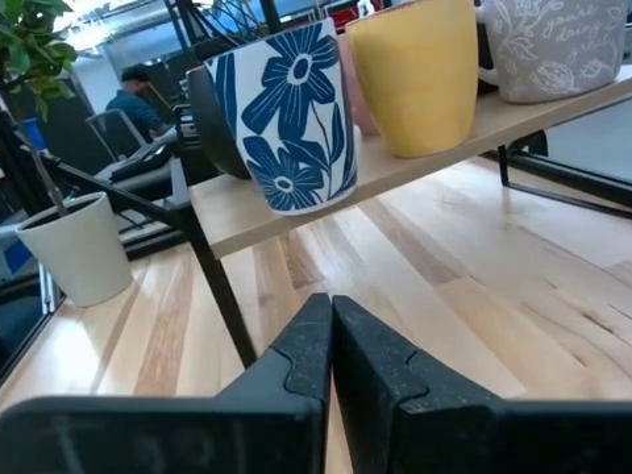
The picture puts the surface at (324, 241) at a depth of 59.7 centimeters.
Between the surface at (36, 248) and the surface at (109, 65), the more distant from the lens is the surface at (109, 65).
The distance from the camera to the white mug near (283, 119) is 25.8 centimeters.
The camera depth at the surface at (516, 361) is 32.0 centimeters.
The distance between the lens and the surface at (9, 244) is 79.7 centimeters.
The distance from the camera to the surface at (552, 75) comes out to 35.5 centimeters.
In camera coordinates, the surface at (443, 348) has a depth of 35.1 centimeters.
The vector from the surface at (9, 244) to the surface at (516, 361) has a length of 88.7 centimeters.
